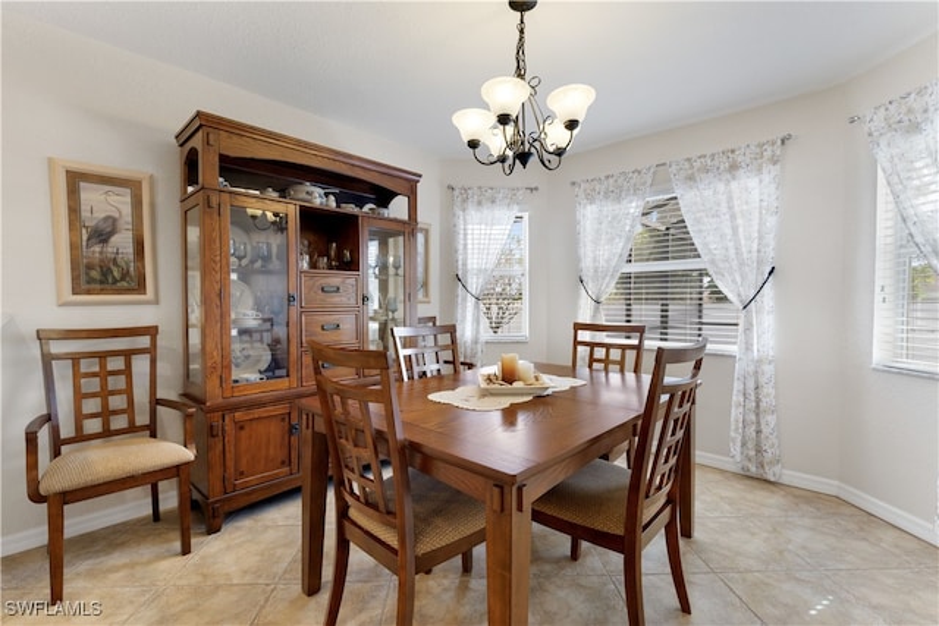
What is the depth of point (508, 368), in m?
1.829
